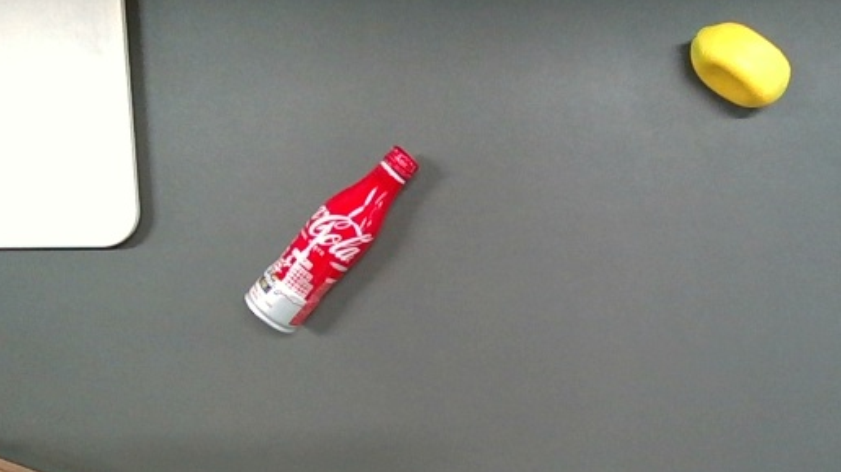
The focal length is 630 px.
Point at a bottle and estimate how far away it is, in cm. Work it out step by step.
Pixel: (343, 227)
Edge pixels: (264, 319), (407, 155)
Size in pixels = √((407 - 264)² + (319 - 155)²) = 218 px
Actual size ≈ 18.7 cm
Depth = focal length · actual size / size in pixels = 630 · 18.7 / 218 = 54.0 cm
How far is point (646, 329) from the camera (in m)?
0.573
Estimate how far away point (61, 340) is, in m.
0.598
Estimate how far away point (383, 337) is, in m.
0.583
